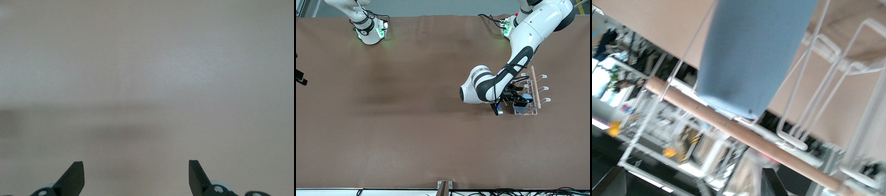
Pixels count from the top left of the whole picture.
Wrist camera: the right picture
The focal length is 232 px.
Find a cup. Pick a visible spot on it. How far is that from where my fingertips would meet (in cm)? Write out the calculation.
Where the fingertips would meet: at (693, 181), depth ≈ 16.4 cm
Cup: at (759, 38), depth ≈ 15.1 cm
Ahead = object depth − fingertip depth = 15.1 − 16.4 = -1.3 cm
Right of the fingertips ≈ 4.4 cm
Down from the fingertips ≈ -9.9 cm
Total distance = √(ahead² + right² + down²) = √((-1.3)² + 4.4² + (-9.9)²) = 10.9 cm
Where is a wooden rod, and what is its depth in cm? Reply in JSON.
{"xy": [753, 136], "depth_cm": 23.0}
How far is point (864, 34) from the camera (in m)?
0.270
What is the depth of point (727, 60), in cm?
15.6
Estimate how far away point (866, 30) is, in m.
0.261
